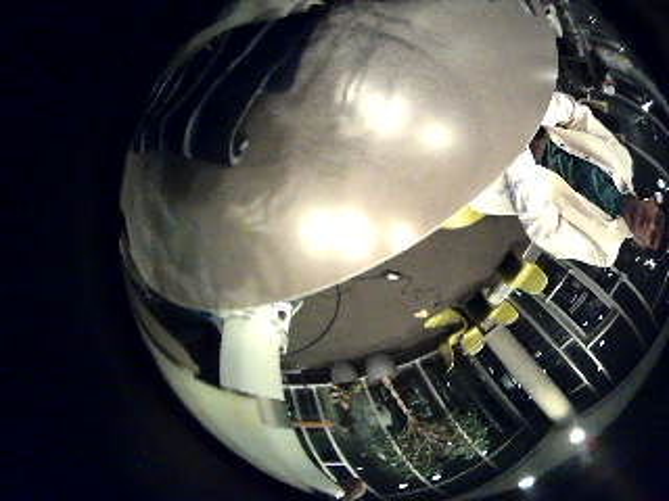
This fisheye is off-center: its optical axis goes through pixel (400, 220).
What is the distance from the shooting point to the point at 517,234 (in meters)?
2.082

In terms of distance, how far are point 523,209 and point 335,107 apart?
493 millimetres

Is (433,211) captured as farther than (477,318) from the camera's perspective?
No

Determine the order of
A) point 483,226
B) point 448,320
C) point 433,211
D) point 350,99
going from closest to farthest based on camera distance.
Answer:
1. point 350,99
2. point 433,211
3. point 483,226
4. point 448,320

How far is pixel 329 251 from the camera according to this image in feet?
0.315

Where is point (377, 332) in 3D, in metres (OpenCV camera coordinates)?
(-0.301, 1.427, 1.712)

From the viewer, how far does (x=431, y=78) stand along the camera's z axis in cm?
7.1

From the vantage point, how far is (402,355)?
2.594m

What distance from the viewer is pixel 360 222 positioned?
0.316 feet

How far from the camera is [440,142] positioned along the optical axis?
3.69 inches

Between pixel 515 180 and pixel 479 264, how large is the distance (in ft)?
6.031

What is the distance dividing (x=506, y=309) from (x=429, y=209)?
3.193 m

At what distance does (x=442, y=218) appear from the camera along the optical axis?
0.126 m

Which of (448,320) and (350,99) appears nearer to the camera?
(350,99)

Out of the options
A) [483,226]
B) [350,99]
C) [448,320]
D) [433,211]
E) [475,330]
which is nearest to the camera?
[350,99]

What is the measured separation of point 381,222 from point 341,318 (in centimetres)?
164.2

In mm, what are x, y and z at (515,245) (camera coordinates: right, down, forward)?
(1896, 411, 2232)

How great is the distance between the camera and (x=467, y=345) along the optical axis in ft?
7.661

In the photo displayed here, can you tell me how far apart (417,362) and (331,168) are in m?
4.048

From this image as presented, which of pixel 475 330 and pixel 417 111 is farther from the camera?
pixel 475 330

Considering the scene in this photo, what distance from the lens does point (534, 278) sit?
76.23 inches

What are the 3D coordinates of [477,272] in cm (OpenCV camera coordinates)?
(107.1, 72.7, 200.2)

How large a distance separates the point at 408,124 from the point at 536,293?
3.020 meters
